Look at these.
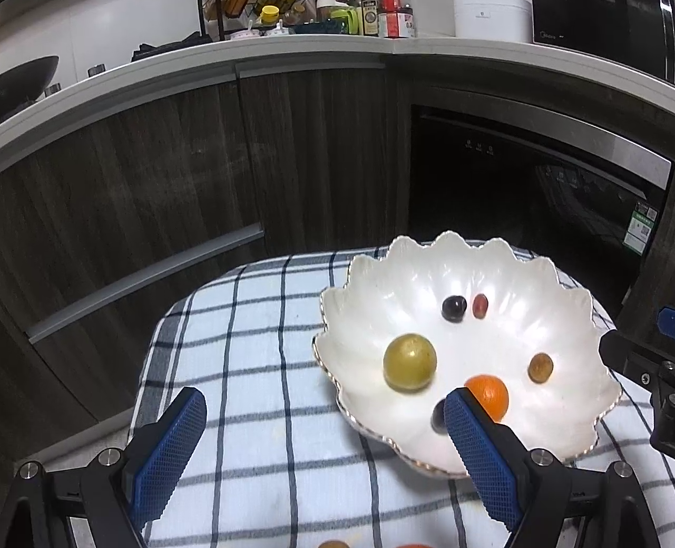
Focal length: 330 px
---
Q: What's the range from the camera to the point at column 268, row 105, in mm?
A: roughly 564 mm
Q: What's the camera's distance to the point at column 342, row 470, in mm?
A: roughly 220 mm
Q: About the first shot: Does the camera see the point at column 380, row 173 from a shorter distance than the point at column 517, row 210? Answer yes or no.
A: no
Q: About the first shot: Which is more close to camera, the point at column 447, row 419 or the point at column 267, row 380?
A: the point at column 447, row 419
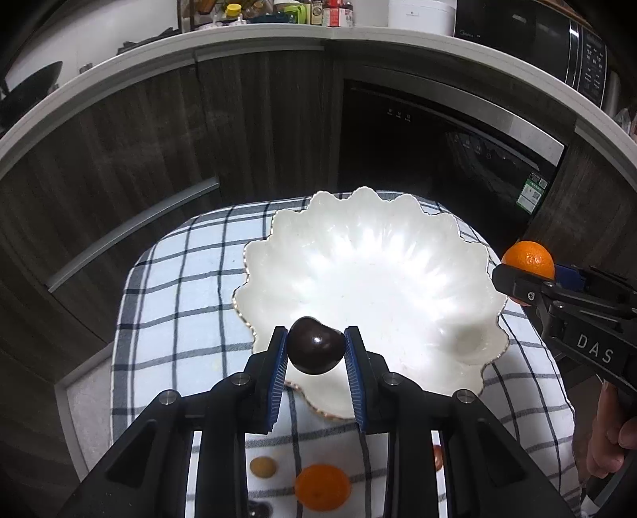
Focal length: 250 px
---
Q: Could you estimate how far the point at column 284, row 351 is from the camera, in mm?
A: roughly 104 mm
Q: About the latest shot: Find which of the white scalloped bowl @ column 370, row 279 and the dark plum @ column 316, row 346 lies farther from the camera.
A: the white scalloped bowl
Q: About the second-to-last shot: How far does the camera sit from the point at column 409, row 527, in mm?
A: roughly 178 mm
